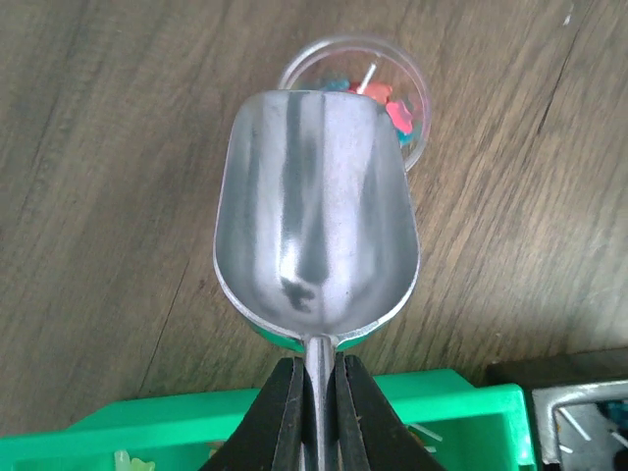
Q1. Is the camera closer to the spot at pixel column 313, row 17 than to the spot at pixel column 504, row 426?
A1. Nope

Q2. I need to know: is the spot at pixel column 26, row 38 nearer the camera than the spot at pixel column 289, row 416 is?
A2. Nope

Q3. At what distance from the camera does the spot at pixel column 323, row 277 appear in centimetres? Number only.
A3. 10.4

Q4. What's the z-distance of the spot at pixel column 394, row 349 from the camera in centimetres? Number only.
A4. 24.6

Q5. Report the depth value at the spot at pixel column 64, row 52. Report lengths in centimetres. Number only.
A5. 27.7

